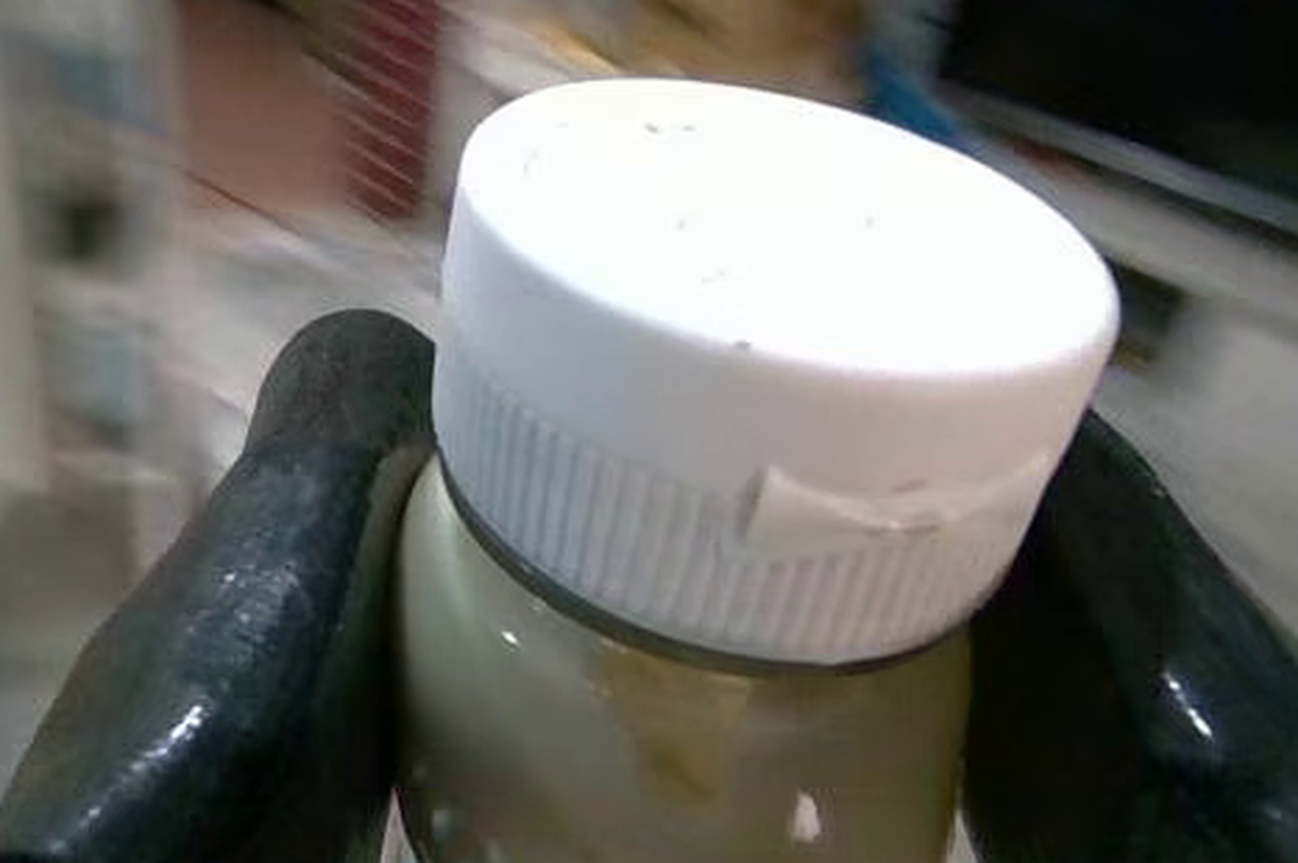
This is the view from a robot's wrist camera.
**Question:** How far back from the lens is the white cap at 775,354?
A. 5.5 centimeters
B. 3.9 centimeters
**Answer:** A

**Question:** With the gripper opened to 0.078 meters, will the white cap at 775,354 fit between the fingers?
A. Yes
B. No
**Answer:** A

